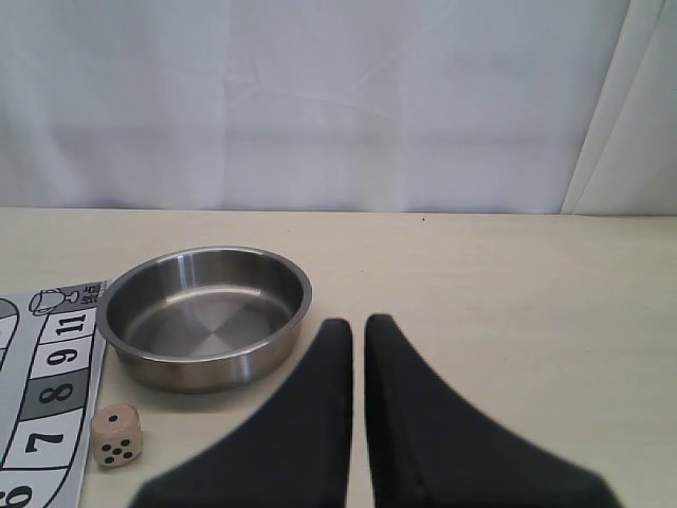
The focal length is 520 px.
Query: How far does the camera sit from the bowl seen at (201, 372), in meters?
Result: Roughly 0.387m from the viewpoint.
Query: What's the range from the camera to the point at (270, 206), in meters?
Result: The point at (270, 206) sits about 0.738m away.
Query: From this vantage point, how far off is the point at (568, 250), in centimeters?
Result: It's roughly 65.1cm from the lens.
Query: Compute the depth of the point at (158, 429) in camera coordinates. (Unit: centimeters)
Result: Somewhere near 38.1cm.
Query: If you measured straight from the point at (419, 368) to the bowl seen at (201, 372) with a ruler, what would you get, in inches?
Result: Somewhere around 12.9in.
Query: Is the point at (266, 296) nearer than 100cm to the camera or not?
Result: Yes
